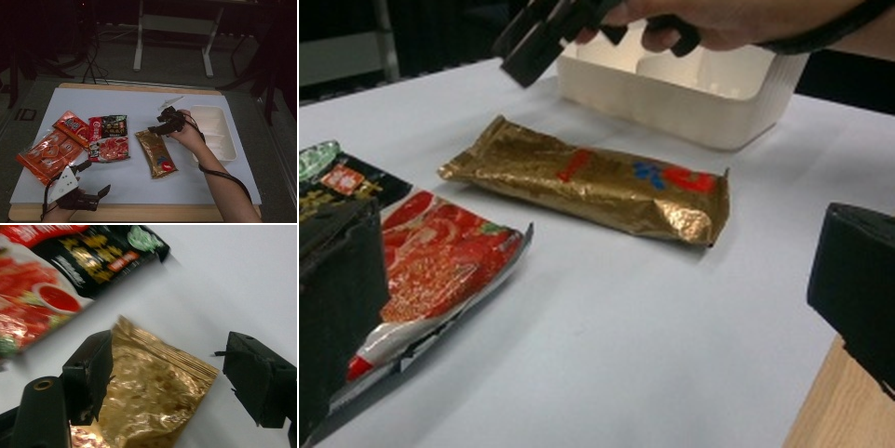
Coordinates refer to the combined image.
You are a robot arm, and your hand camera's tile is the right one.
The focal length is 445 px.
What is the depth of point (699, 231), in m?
0.273
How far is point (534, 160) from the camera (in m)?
0.328
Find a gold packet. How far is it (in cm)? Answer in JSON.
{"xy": [587, 176], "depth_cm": 30.5}
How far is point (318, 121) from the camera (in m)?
0.429
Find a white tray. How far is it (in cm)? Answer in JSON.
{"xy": [695, 100], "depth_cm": 38.2}
